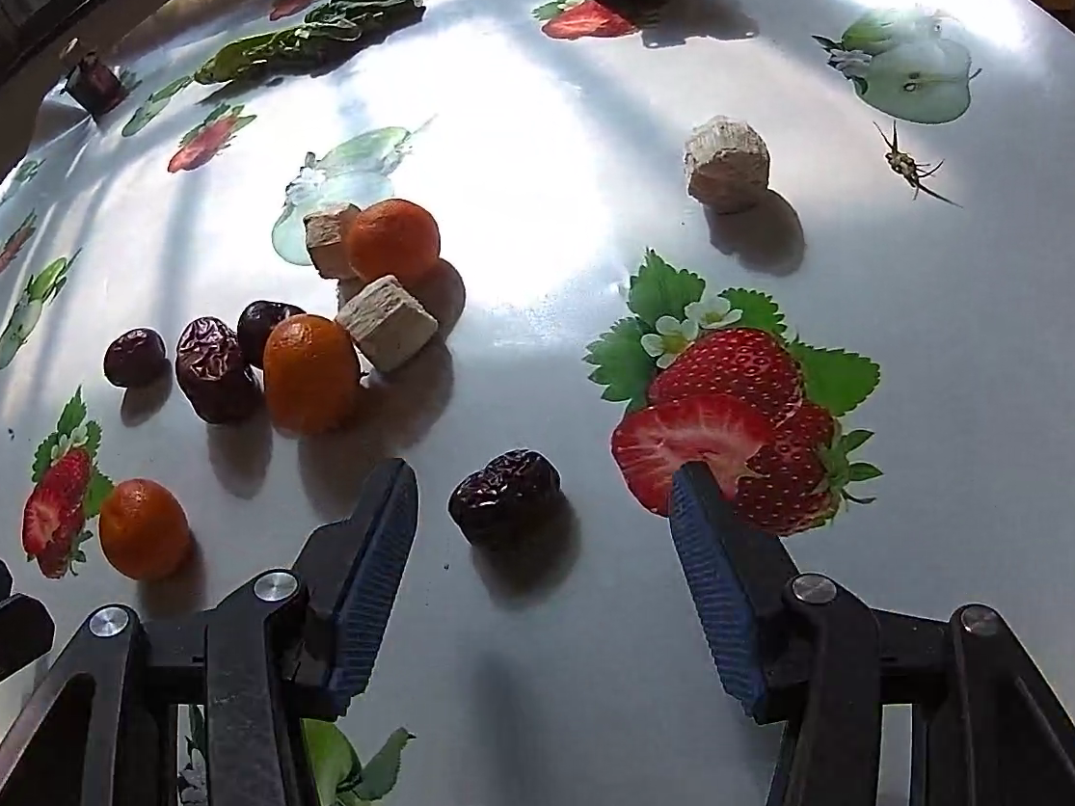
the dark fruit near [508, 497] measured width (cm) = 2
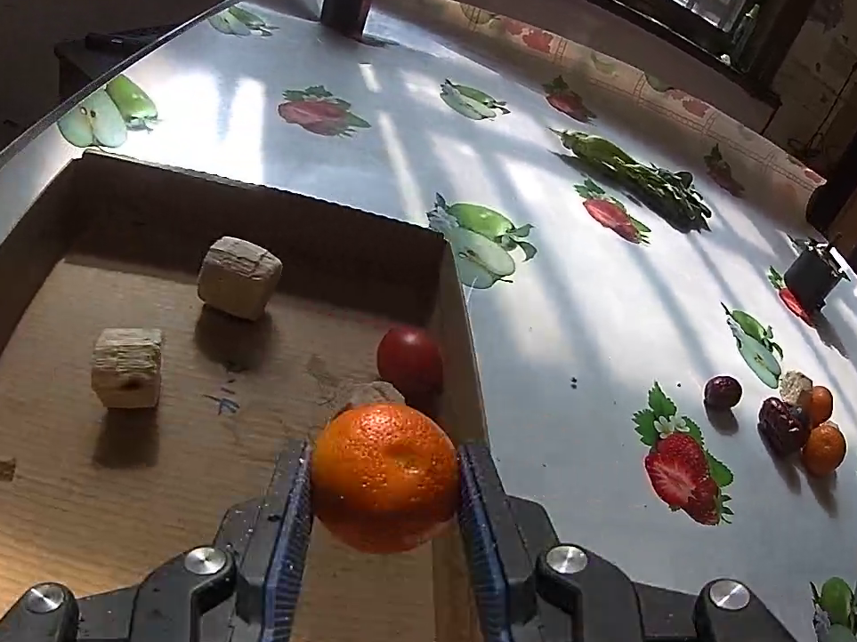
the orange near [385, 465] measured width (cm) = 3
